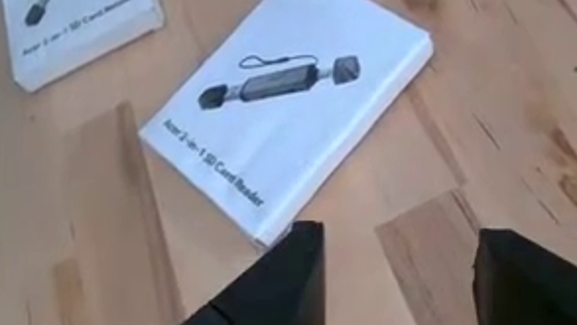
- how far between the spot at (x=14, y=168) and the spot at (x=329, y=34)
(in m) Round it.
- 0.18 metres.
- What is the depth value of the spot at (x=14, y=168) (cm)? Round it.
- 34 centimetres.
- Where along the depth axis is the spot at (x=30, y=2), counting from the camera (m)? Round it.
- 0.37 metres.
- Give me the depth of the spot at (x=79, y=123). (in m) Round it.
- 0.34 metres.
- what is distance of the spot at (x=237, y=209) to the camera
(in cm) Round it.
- 27 centimetres.
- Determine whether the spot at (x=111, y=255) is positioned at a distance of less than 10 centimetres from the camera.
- Nope.
